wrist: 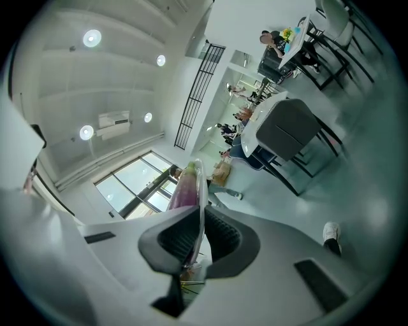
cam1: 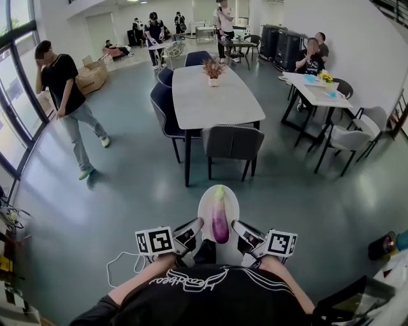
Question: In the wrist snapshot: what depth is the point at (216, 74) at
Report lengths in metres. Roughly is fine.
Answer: 3.6 metres from the camera.

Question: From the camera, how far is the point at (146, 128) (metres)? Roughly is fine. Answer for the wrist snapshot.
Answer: That's 5.3 metres.

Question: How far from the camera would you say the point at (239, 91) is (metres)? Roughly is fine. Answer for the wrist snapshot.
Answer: 3.0 metres or so.

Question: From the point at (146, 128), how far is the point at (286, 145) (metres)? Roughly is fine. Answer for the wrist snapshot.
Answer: Around 6.5 metres.

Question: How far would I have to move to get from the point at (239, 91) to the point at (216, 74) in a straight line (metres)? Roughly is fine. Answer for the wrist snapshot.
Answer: 1.8 metres or so.

